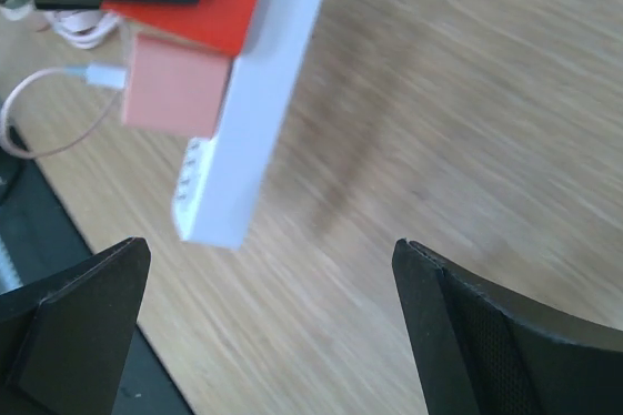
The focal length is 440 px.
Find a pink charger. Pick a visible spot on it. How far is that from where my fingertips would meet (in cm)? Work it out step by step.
Where the fingertips would meet: pixel (269, 251), depth ≈ 14.9 cm
Pink charger: pixel (177, 83), depth ≈ 19.3 cm
Ahead = object depth − fingertip depth = 19.3 − 14.9 = 4.4 cm
Right of the fingertips ≈ -4.2 cm
Down from the fingertips ≈ -6.9 cm
Distance = √(ahead² + right² + down²) = √(4.4² + (-4.2)² + (-6.9)²) = 9.2 cm
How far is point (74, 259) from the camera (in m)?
0.439
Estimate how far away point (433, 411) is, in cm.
11.5
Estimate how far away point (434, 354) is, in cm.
11.4
